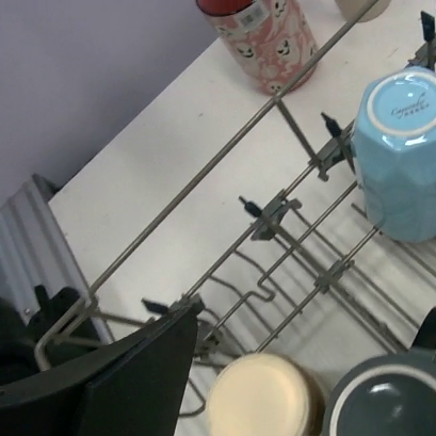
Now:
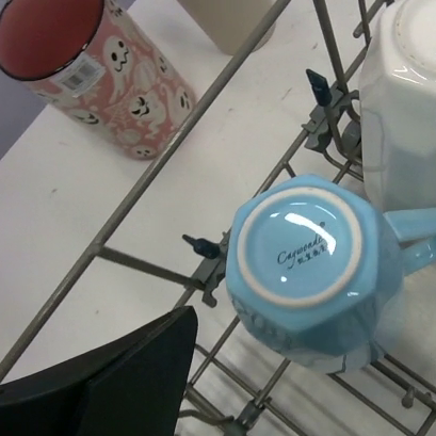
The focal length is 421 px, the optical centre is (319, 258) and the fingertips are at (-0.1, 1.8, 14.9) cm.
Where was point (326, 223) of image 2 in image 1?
[426, 92]
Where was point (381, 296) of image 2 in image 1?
out of view
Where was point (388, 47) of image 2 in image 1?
out of view
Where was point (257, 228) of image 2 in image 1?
[381, 93]
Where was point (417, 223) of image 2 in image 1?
out of view
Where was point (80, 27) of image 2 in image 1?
out of view
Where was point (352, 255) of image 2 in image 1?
out of view
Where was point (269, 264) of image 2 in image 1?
[385, 114]
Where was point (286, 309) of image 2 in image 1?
[393, 137]
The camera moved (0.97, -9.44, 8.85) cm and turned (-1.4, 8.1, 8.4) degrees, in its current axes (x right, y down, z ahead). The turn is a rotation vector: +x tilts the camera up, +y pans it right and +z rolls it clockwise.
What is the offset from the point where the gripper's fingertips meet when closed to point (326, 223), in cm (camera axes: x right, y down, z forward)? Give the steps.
Same point in image 1: (426, 92)
Lens distortion: small
With the camera's turn undone = (426, 92) rotated by (1.4, -8.1, -8.4) degrees = (340, 74)
Shift in y = 74 - 223 = -149 px
Pixels from centre = 74 - 258 = -184 px
Depth = (focal length * move down - pixels from centre * move ahead) / shift = (421 * (-9.44) - (-184) * 8.85) / (-149) = (-3974.24 - (-1628.4)) / (-149) = -2345.84 / (-149) = 15.7 cm
Right of the camera = (x - centre x) * depth / focal length = (326 - 319) * 15.7 / 421 = 0.3 cm
Down from the camera = (y - centre y) * depth / focal length = (223 - 258) * 15.7 / 421 = -1.3 cm
Offset = (right, down, depth) - fingertips = (0.3, -1.3, 15.7) - (-0.1, 1.8, 14.9) = (0.4, -3.1, 0.8) cm
Between the fingers? no
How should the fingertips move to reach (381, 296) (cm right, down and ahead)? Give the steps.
Same point in image 1: out of view, so can't triangulate
Depth: about 15.6 cm
Right of the camera = (x - centre x) * depth / focal length = (381 - 319) * 15.6 / 421 = 2.3 cm
Down from the camera = (y - centre y) * depth / focal length = (296 - 258) * 15.6 / 421 = 1.4 cm
Offset = (right, down, depth) - fingertips = (2.3, 1.4, 15.6) - (-0.1, 1.8, 14.9) = (2.4, -0.4, 0.7) cm
Between the fingers? maybe
